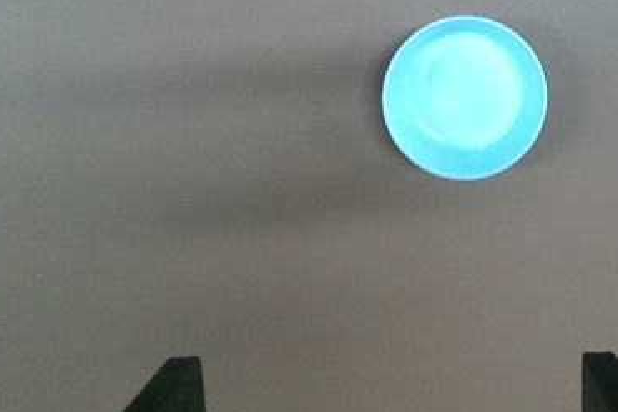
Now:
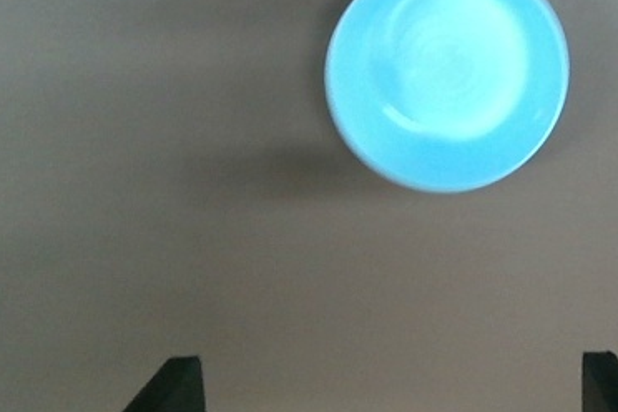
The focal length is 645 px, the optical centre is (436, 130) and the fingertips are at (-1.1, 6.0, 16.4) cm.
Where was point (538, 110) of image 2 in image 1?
[528, 123]
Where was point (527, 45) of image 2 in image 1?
[520, 78]
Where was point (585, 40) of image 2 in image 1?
[561, 74]
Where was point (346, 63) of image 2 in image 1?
[394, 96]
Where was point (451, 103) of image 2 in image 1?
[467, 122]
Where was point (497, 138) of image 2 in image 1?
[499, 146]
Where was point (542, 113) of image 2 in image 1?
[530, 126]
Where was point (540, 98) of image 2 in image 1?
[529, 115]
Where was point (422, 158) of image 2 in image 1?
[447, 160]
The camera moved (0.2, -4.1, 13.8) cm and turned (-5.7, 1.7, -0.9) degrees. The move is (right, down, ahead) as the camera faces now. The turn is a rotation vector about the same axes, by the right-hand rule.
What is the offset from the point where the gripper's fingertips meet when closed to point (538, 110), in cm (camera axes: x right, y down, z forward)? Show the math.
Match in image 1: (528, 123)
Lens distortion: small
Corrected for the turn = (528, 123) rotated by (5.7, -1.7, 0.9) degrees = (510, 60)
Shift in y = 60 - 110 = -50 px
Pixels from centre = 60 - 130 = -70 px
Depth = (focal length × move down - pixels from centre × move ahead) / shift = (645 × (-4.1) - (-70) × 13.8) / (-50) = (-2644.5 - (-966)) / (-50) = -1678.5 / (-50) = 33.6 cm
Right of the camera = (x - centre x) × depth / focal length = (538 - 436) × 33.6 / 645 = 5.3 cm
Down from the camera = (y - centre y) × depth / focal length = (110 - 130) × 33.6 / 645 = -1.0 cm
Offset = (right, down, depth) - fingertips = (5.3, -1.0, 33.6) - (-1.1, 6.0, 16.4) = (6.4, -7.0, 17.2) cm
If I closed now, would that point be between the fingertips? no
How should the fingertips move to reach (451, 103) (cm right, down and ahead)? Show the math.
Match in image 1: (467, 122)
Lens distortion: small
Corrected for the turn = (467, 122) rotated by (5.7, -1.7, 0.9) degrees = (449, 58)
Shift in y = 58 - 103 = -45 px
Pixels from centre = 58 - 130 = -72 px
Depth = (focal length × move down - pixels from centre × move ahead) / shift = (645 × (-4.1) - (-72) × 13.8) / (-45) = (-2644.5 - (-993.6)) / (-45) = -1650.9 / (-45) = 36.7 cm
Right of the camera = (x - centre x) × depth / focal length = (451 - 436) × 36.7 / 645 = 0.9 cm
Down from the camera = (y - centre y) × depth / focal length = (103 - 130) × 36.7 / 645 = -1.5 cm
Offset = (right, down, depth) - fingertips = (0.9, -1.5, 36.7) - (-1.1, 6.0, 16.4) = (2.0, -7.5, 20.3) cm
If I closed now, would that point be between the fingertips? no
